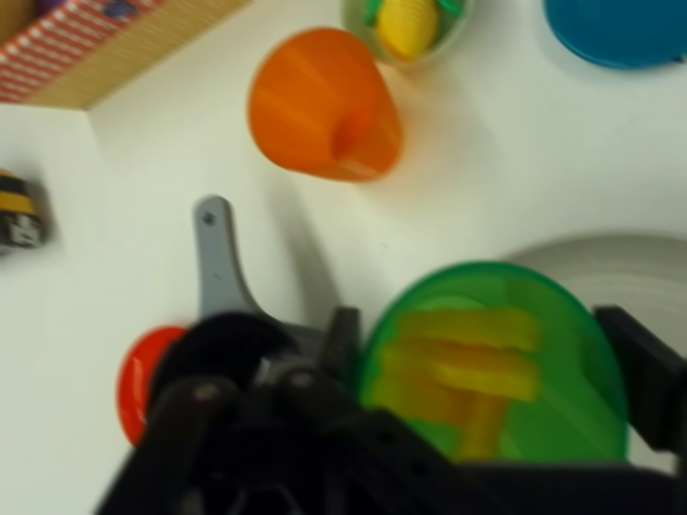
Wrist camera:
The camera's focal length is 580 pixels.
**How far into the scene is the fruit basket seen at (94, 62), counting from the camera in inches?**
16.3

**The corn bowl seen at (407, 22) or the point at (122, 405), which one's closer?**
corn bowl seen at (407, 22)

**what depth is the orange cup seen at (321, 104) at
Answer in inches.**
13.2

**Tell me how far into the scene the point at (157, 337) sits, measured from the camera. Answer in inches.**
15.5

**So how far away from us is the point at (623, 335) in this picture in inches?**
5.5

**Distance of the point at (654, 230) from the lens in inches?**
10.7

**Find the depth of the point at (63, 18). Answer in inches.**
14.1

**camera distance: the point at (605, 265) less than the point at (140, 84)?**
Yep

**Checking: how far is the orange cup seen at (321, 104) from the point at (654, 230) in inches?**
7.4

